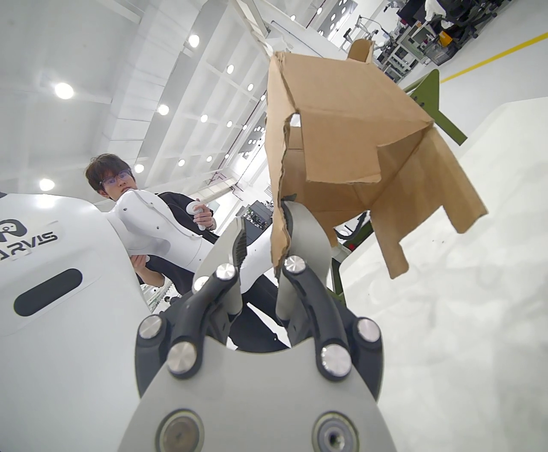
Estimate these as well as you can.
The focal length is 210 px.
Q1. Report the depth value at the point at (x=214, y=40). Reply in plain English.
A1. The camera is separated from the point at (x=214, y=40) by 340.1 cm.

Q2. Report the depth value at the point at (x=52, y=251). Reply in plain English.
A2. The camera is separated from the point at (x=52, y=251) by 21.4 cm.

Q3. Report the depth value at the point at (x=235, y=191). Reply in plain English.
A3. The camera is separated from the point at (x=235, y=191) by 594.1 cm.

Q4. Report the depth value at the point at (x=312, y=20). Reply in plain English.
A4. The camera is separated from the point at (x=312, y=20) by 496.1 cm.

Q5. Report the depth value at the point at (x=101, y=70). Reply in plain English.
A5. The camera is separated from the point at (x=101, y=70) by 237.7 cm.

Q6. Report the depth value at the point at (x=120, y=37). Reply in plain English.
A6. The camera is separated from the point at (x=120, y=37) by 228.7 cm.

